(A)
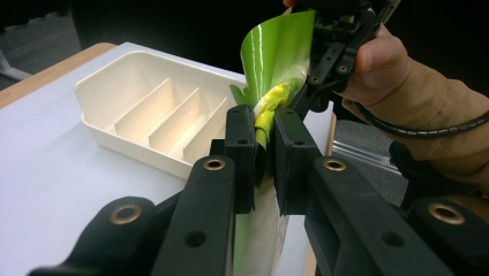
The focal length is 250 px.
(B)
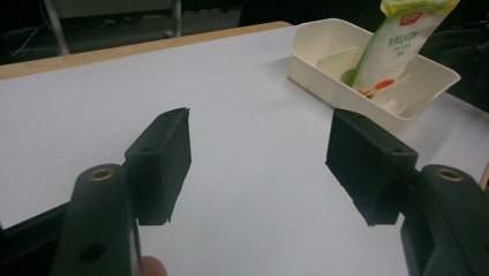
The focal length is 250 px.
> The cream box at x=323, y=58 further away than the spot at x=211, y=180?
Yes
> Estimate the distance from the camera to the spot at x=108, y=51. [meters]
0.466
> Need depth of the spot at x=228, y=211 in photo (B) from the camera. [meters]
0.249
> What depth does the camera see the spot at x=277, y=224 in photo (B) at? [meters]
0.248
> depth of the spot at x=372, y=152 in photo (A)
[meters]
1.321
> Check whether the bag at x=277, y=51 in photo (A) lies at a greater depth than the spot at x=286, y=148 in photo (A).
Yes
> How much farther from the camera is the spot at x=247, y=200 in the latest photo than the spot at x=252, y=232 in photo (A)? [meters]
0.156
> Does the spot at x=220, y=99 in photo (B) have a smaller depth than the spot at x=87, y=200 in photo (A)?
No
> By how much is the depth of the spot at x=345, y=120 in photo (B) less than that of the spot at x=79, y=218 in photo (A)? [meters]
0.191
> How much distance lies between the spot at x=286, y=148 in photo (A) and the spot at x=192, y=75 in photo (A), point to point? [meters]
0.331
